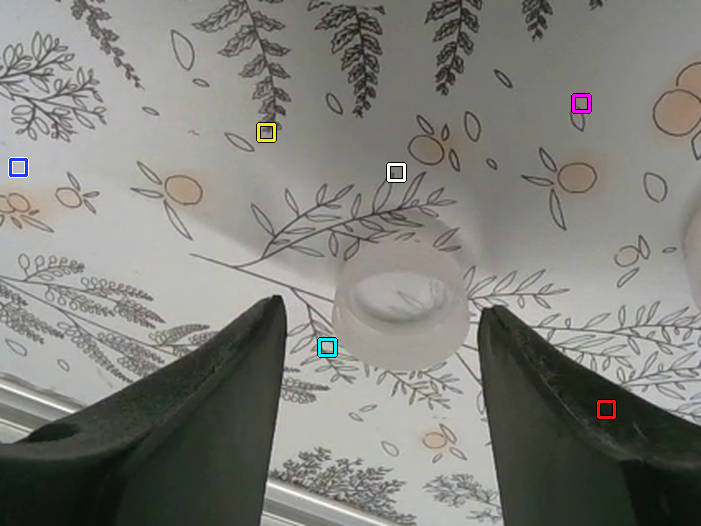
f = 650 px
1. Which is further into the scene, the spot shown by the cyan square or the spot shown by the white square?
The spot shown by the cyan square, by depth.
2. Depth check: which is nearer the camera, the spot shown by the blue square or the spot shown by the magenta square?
The spot shown by the magenta square is nearer.
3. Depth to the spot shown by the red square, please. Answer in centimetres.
About 8.3 cm from the camera.
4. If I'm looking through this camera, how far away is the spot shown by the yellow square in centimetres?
Its depth is about 14.0 cm.
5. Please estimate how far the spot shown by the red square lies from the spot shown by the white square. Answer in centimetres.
Close to 7.5 cm.
